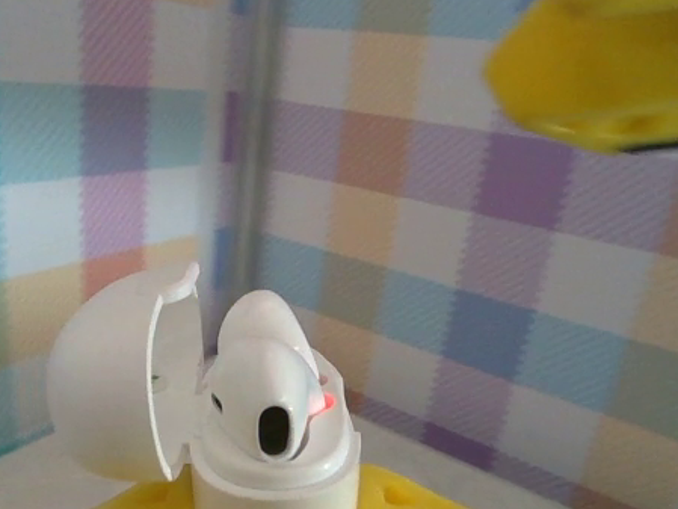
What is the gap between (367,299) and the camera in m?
0.755

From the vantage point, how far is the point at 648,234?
59.4cm

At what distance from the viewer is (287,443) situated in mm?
61

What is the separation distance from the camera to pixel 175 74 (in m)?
0.649

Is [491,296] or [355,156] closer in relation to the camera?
[491,296]

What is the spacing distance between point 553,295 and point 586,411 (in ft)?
0.423

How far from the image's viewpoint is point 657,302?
1.967 feet

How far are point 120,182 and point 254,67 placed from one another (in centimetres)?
23.5

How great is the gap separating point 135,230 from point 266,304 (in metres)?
0.603

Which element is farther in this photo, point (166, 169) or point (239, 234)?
point (239, 234)

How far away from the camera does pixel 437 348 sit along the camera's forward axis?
2.359ft

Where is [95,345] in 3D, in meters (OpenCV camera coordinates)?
(-0.027, 0.010, 0.063)

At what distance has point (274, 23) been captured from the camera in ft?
2.393

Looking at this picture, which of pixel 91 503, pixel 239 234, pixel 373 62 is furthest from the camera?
pixel 239 234

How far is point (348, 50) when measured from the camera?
2.323 ft

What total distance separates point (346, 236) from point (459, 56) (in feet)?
0.796

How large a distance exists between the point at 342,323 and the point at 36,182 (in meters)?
0.411

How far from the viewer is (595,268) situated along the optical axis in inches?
24.46

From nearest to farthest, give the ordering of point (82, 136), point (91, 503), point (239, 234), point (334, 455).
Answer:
point (334, 455) < point (91, 503) < point (82, 136) < point (239, 234)

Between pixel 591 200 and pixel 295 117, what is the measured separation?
0.355 meters

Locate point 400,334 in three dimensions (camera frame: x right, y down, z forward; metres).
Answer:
(0.075, 0.099, 0.741)

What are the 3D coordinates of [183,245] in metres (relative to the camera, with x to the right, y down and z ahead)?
(-0.195, -0.011, 0.730)

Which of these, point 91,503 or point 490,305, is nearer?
point 91,503
